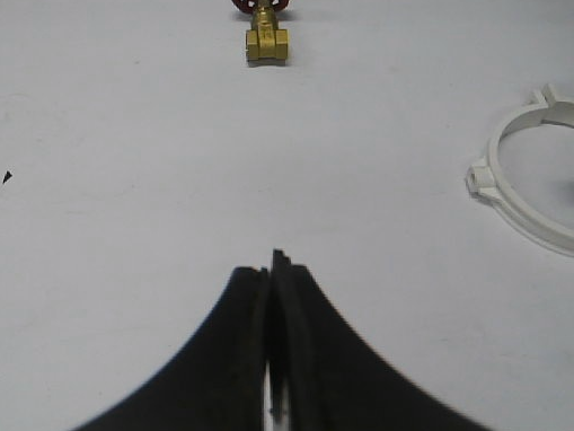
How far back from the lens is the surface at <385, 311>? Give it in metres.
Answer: 0.339 m.
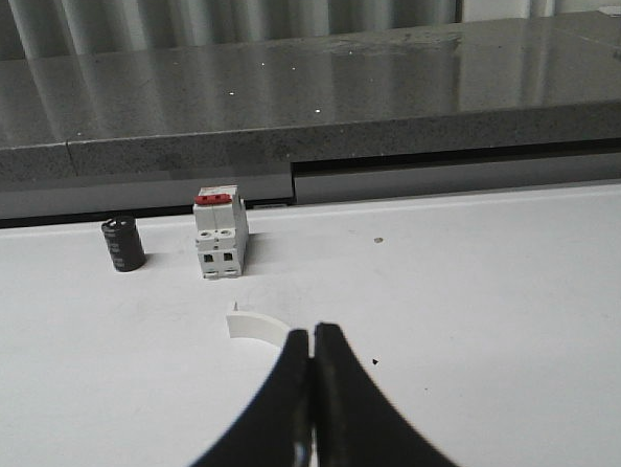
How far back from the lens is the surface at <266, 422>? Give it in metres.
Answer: 0.077 m.
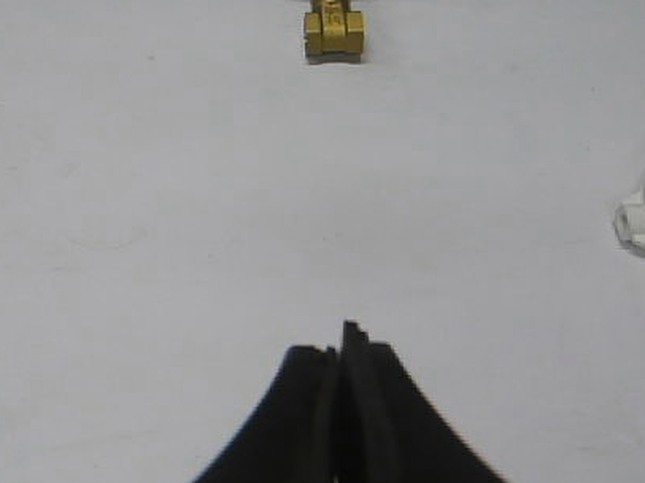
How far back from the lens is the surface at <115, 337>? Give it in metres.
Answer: 0.350 m.
